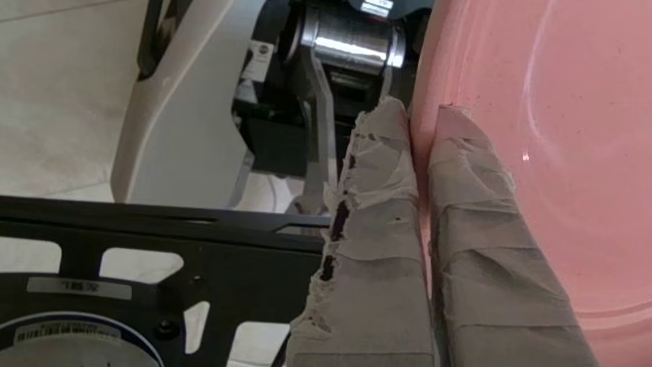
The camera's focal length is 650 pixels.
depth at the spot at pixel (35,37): 107 centimeters
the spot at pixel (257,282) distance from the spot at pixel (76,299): 8 centimeters
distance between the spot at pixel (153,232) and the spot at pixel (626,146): 19 centimeters
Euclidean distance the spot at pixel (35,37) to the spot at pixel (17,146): 21 centimeters
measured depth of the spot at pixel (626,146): 16 centimeters
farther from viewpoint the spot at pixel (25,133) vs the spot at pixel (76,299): the spot at pixel (25,133)
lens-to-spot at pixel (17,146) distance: 117 centimeters
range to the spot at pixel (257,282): 30 centimeters
